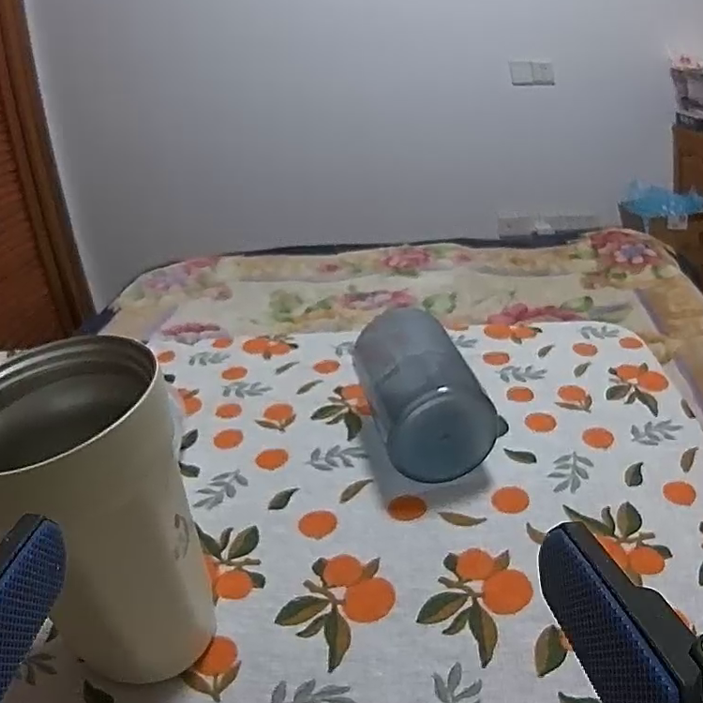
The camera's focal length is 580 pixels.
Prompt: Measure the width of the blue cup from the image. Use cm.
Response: 6.1 centimeters

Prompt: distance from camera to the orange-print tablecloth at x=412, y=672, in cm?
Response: 21.2 centimeters

